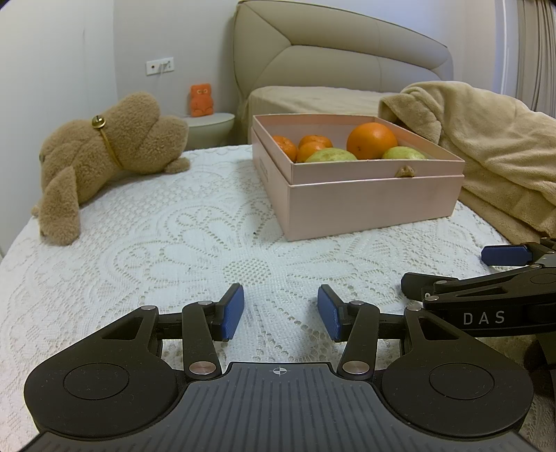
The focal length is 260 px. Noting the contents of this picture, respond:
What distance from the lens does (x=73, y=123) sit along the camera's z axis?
0.738 ft

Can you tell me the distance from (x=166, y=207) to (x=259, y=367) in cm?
23.4

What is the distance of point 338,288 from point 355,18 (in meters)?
1.781

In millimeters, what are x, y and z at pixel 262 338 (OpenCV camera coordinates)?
(-9, 63, 141)

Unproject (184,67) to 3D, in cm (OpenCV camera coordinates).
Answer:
(-55.8, -96.2, 126.1)

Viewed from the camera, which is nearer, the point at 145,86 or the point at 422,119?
the point at 422,119

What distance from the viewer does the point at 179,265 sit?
0.189 metres

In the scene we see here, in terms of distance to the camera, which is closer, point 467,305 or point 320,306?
point 467,305

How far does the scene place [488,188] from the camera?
9.55 inches

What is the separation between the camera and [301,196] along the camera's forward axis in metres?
0.192

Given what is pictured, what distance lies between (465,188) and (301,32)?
1.401m

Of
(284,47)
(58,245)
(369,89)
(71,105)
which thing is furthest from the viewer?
(369,89)

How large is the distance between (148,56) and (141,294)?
5.230ft

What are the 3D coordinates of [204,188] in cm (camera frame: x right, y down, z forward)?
(-8.7, -4.8, 29.6)

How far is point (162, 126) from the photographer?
295 mm

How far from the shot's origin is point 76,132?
0.224m

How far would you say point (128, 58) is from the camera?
109.8 centimetres

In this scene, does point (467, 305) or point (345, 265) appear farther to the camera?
point (345, 265)

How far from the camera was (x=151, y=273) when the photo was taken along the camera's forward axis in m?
0.181

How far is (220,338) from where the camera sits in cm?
9.9

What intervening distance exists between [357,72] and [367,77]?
0.083 metres

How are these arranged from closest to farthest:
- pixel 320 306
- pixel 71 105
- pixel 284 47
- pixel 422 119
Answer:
pixel 320 306 → pixel 422 119 → pixel 71 105 → pixel 284 47

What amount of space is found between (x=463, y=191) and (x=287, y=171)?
0.844 ft
